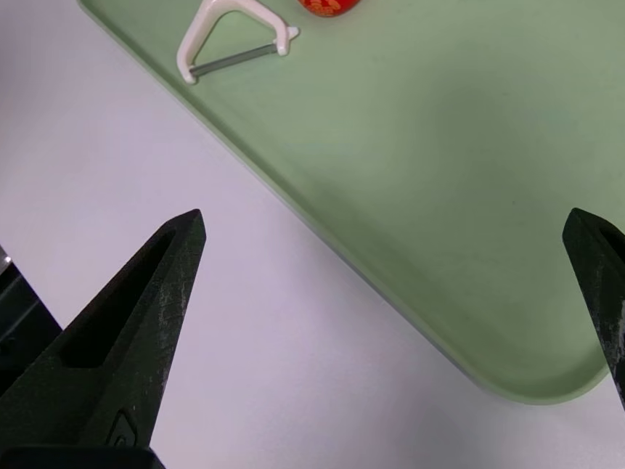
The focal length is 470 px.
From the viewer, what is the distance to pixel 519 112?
0.224 meters

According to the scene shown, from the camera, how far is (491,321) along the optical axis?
20.8cm

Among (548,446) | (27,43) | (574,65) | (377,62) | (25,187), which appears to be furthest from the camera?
(27,43)

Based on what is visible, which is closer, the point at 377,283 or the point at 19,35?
the point at 377,283

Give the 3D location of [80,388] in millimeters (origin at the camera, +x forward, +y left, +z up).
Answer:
(71, 34, -23)

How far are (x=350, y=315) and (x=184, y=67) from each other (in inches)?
6.67

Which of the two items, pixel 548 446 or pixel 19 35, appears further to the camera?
pixel 19 35

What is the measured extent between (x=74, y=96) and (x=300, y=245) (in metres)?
0.184

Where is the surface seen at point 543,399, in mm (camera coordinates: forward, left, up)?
(190, -97, -70)

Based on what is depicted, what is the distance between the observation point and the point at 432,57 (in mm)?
242

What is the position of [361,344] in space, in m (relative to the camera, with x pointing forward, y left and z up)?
(0.225, -0.024, -0.053)

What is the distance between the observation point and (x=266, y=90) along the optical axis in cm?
26.6

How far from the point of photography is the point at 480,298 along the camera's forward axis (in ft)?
0.694

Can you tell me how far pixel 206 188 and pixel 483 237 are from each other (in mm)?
150

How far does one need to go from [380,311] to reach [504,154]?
0.096 meters

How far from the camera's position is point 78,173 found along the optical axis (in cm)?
29.6

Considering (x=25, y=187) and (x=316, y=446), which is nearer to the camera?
(x=316, y=446)

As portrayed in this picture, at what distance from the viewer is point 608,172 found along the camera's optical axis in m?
0.206

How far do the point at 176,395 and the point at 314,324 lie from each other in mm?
83

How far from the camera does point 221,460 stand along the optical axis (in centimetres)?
23.4

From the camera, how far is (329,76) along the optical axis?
25.7 centimetres

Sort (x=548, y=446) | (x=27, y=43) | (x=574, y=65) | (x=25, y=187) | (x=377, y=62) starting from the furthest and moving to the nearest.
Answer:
(x=27, y=43), (x=25, y=187), (x=377, y=62), (x=574, y=65), (x=548, y=446)

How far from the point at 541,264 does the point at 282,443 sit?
0.149 m
